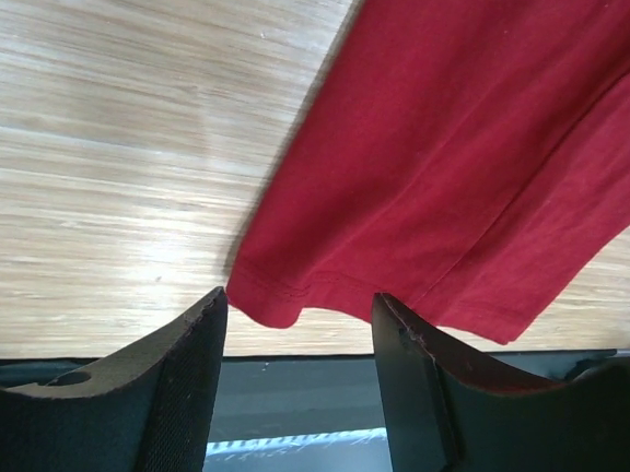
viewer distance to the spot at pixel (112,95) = 151mm
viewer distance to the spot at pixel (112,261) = 198mm
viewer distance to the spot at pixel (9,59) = 135mm
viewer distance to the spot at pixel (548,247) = 270mm
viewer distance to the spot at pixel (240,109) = 166mm
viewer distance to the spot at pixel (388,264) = 236mm
